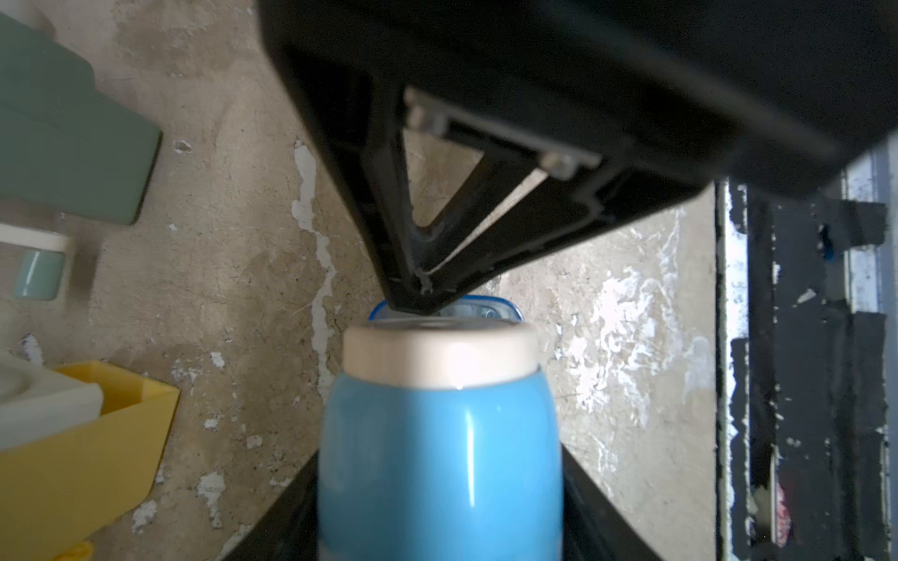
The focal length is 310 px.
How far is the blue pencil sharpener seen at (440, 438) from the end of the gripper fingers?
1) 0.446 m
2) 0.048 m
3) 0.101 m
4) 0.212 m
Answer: 2
